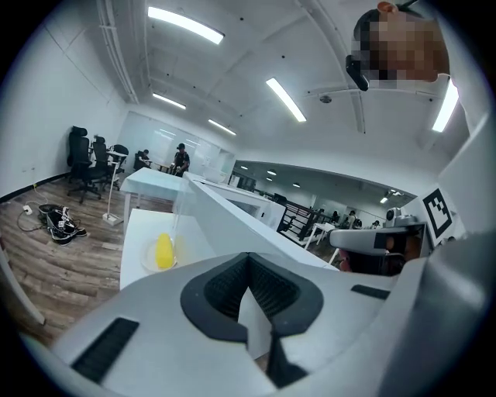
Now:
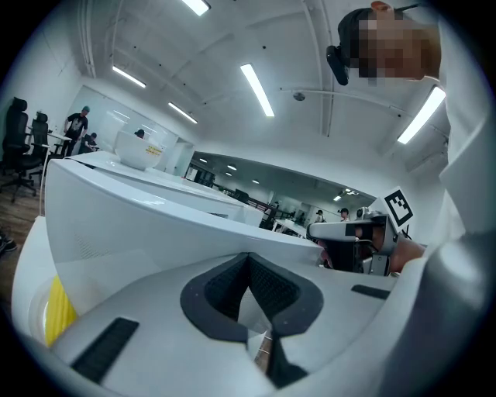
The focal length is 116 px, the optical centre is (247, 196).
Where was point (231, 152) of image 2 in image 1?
[269, 158]
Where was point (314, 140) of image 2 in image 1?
[350, 139]
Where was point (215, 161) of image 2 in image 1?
[255, 168]
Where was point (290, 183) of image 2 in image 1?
[331, 185]
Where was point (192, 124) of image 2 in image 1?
[232, 136]
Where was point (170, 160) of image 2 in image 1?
[214, 170]
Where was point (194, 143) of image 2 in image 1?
[235, 152]
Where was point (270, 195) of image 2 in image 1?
[312, 198]
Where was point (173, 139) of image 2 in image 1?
[216, 151]
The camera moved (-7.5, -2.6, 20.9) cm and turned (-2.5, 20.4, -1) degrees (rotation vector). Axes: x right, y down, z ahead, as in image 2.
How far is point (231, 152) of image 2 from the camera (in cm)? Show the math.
In image 1: (269, 158)
Lens distortion: small
Without the rotation = (269, 158) rotated by (2.5, -20.4, 1) degrees = (228, 152)
Shift in x = 228 - 231 = -3 px, too small to triangulate
Depth by eye ≈ 415.5 cm
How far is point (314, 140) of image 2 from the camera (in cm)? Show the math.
In image 1: (350, 139)
Lens distortion: too large to triangulate
Depth by eye ≈ 283.9 cm
